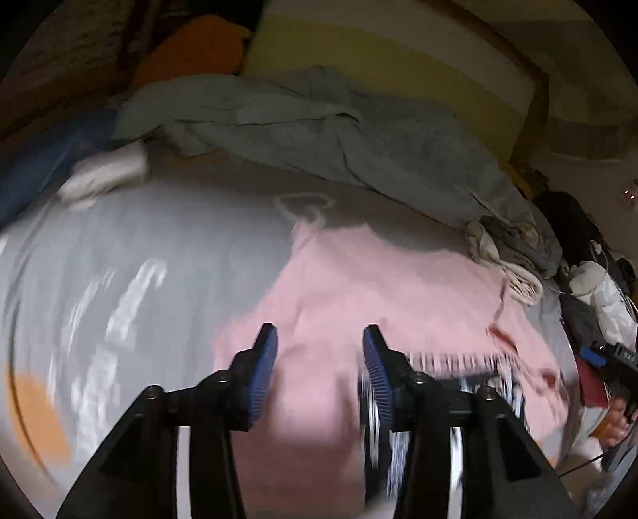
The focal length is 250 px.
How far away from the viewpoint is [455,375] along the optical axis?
0.21 meters

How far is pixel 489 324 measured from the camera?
29.4 centimetres

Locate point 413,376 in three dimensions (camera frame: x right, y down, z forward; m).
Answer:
(0.035, 0.040, 0.078)

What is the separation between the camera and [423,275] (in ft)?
1.13

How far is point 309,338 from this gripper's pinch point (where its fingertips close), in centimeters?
9.2

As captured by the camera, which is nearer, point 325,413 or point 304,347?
point 325,413

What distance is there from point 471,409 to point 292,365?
0.507 ft

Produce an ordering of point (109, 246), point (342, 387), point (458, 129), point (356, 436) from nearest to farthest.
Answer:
point (356, 436)
point (342, 387)
point (109, 246)
point (458, 129)

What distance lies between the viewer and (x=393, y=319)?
0.27 meters

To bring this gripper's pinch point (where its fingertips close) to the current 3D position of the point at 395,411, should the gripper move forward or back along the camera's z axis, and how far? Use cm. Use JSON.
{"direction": "back", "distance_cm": 6.1}

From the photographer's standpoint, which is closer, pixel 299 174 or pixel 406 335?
pixel 406 335

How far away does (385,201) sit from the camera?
21.28 inches

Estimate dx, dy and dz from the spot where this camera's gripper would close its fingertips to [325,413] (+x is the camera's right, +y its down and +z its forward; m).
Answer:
(0.006, 0.079, 0.036)

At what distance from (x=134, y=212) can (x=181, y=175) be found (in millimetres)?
151

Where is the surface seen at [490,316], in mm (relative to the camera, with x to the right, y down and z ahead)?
(267, 76, 306)

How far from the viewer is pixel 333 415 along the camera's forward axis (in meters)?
0.17

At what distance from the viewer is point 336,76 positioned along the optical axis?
2.353 ft

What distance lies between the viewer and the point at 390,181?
1.762 feet

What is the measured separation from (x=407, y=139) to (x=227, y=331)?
793 millimetres

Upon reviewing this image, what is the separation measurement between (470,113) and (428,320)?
46.54 inches

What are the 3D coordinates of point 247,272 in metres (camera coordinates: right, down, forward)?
(-0.079, 0.006, 0.265)

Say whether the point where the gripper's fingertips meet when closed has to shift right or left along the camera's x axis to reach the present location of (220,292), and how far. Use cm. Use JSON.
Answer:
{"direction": "left", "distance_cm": 9.8}

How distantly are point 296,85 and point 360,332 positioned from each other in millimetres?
879

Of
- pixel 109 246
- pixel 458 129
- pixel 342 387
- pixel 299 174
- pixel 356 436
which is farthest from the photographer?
pixel 458 129

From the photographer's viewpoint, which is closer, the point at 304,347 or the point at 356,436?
the point at 356,436

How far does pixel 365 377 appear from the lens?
0.20 m

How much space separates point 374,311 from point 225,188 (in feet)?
1.07
